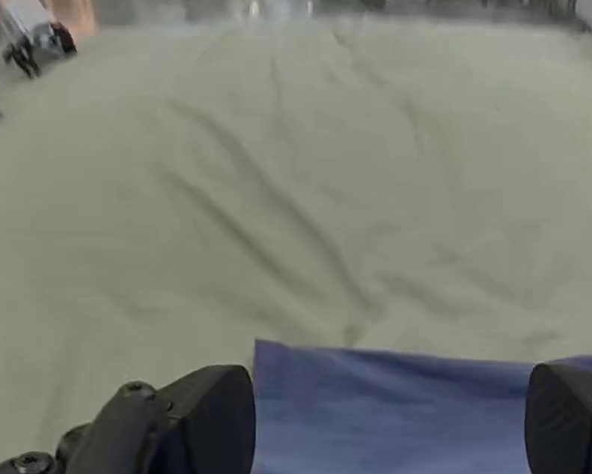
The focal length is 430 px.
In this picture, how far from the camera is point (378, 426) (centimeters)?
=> Looks like 25.0 cm.
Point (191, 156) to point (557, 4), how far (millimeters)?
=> It comes to 3937 mm.
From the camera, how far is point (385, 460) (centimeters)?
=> Looks like 23.2 cm.
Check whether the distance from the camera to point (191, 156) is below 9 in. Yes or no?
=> no
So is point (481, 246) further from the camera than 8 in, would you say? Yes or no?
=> yes
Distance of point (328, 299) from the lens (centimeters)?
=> The depth is 32.8 cm.
